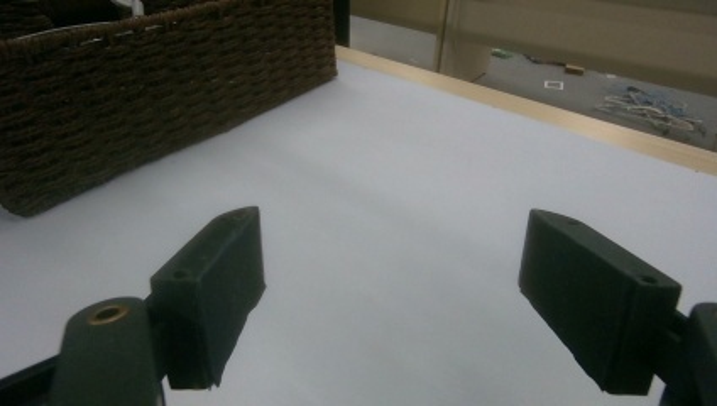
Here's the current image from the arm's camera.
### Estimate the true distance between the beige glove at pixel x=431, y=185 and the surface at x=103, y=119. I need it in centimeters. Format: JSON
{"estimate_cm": null}

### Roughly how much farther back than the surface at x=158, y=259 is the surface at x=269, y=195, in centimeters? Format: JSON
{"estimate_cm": 5.2}

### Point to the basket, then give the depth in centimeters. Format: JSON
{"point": [169, 76], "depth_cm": 33.1}

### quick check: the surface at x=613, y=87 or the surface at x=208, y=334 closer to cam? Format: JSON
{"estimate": "surface at x=208, y=334"}

